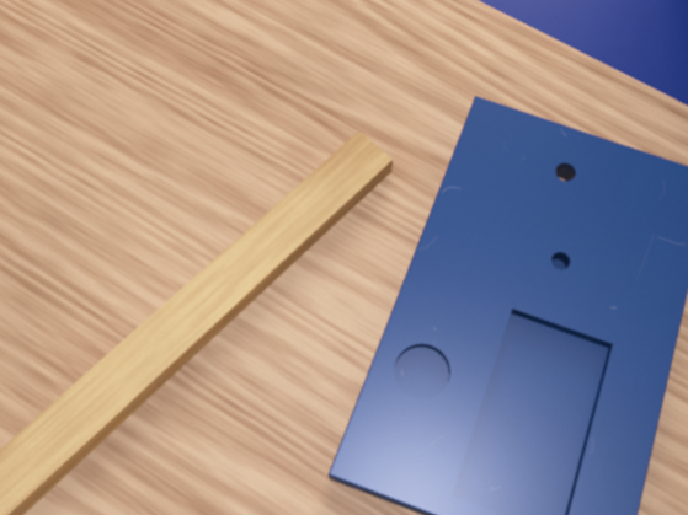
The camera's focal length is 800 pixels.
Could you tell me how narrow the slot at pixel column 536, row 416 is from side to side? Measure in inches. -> 1.4
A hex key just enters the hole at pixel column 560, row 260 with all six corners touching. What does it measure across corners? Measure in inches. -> 0.3
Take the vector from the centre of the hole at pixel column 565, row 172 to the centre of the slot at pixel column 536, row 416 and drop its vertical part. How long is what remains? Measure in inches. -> 3.6
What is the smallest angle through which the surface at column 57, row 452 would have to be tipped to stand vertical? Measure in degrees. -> 90
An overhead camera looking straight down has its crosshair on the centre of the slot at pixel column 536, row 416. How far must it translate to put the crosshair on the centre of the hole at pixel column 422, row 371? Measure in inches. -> 1.6
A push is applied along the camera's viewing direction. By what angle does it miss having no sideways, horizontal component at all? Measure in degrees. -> 22
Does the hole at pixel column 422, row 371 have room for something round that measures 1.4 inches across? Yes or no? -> no
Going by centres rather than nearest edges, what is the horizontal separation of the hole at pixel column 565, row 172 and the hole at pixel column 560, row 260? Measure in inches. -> 1.4
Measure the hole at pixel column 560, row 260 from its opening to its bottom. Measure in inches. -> 0.3
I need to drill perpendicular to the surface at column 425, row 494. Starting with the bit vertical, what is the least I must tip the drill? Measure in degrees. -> 0
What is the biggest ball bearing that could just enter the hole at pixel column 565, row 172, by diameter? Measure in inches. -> 0.3
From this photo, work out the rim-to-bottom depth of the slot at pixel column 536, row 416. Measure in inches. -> 0.2
